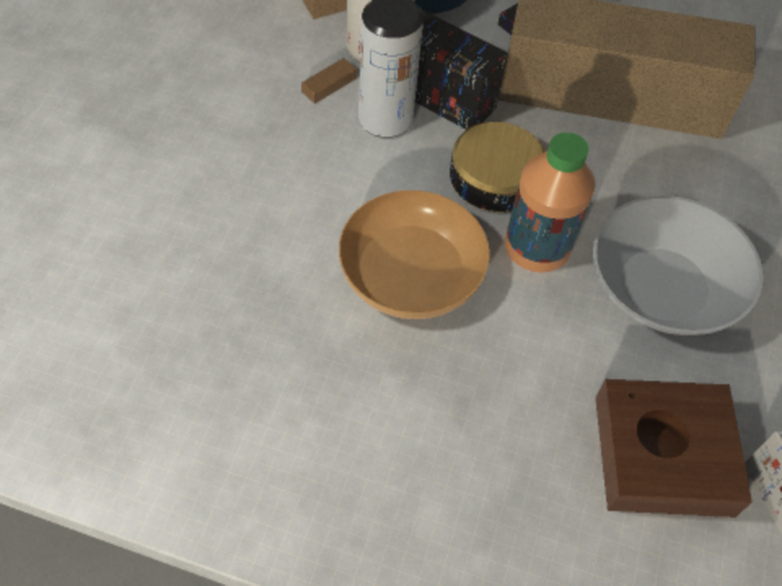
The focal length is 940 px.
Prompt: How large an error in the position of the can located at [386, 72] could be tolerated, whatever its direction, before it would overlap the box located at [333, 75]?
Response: 3.3 centimetres

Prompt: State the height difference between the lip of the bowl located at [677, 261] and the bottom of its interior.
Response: 3.5 centimetres

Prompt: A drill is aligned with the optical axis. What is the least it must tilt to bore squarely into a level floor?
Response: 32 deg

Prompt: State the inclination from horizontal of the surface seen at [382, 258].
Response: 0 deg

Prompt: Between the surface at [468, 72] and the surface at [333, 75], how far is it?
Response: 14.6 centimetres

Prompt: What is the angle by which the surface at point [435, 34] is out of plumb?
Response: 90 deg

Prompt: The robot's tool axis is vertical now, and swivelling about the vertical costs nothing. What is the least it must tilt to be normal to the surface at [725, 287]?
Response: 42 deg

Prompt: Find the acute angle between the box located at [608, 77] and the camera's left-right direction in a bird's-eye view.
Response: 12 deg

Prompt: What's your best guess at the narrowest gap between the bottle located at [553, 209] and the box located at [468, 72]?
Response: 10.9 centimetres

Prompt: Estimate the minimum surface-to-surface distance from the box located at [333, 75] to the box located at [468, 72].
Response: 3.6 centimetres

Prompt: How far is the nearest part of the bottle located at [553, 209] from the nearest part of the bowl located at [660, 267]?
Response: 1.4 centimetres

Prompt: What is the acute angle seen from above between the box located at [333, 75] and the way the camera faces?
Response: 44 deg

